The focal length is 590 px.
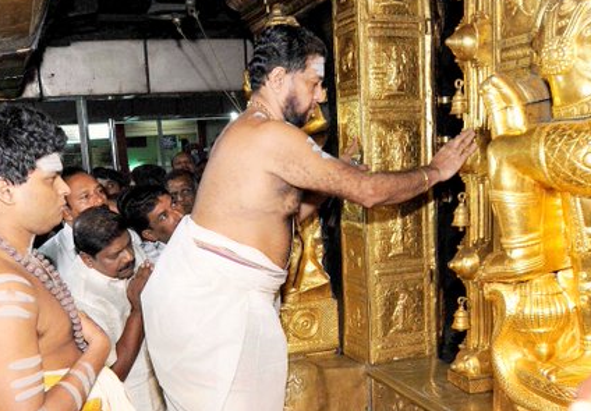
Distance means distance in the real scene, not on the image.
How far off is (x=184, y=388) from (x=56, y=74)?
19.7 feet

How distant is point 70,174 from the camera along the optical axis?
3.81m

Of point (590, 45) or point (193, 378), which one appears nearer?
point (590, 45)

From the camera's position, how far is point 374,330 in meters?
3.83

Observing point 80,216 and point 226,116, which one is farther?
point 226,116

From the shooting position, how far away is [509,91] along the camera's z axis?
2.22 meters

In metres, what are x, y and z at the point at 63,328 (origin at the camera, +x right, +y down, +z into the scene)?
(-0.74, 0.39, 1.82)

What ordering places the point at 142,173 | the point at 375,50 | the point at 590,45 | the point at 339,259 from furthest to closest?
1. the point at 142,173
2. the point at 339,259
3. the point at 375,50
4. the point at 590,45

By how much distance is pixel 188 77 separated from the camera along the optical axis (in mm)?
7724

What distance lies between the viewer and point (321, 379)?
3854mm

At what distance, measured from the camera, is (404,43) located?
3.66 metres

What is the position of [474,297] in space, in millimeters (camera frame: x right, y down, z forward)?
(979, 505, 3297)

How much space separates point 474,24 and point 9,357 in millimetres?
2450

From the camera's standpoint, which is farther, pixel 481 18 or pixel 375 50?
pixel 375 50

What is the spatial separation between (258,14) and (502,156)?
3.78 m

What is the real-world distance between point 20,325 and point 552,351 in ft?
6.11

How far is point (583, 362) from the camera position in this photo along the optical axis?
2193 mm

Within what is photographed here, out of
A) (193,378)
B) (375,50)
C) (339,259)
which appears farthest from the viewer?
(339,259)

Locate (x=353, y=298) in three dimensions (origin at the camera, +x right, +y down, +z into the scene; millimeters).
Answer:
(388, 631, 4003)

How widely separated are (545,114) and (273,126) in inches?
41.0

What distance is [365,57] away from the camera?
3598 mm

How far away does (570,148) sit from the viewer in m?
1.94

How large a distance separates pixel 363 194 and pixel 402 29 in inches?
62.5
